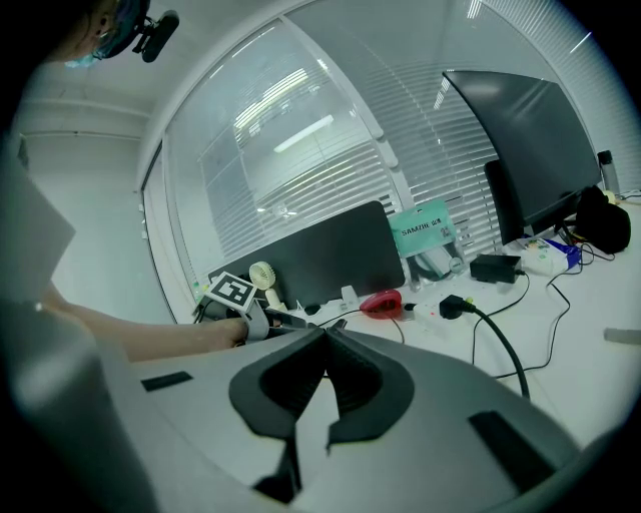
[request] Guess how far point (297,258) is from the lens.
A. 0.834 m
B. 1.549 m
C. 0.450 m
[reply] C
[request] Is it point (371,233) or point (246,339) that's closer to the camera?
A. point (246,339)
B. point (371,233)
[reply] A
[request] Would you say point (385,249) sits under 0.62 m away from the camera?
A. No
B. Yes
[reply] B
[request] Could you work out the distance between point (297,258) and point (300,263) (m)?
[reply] 0.018 m
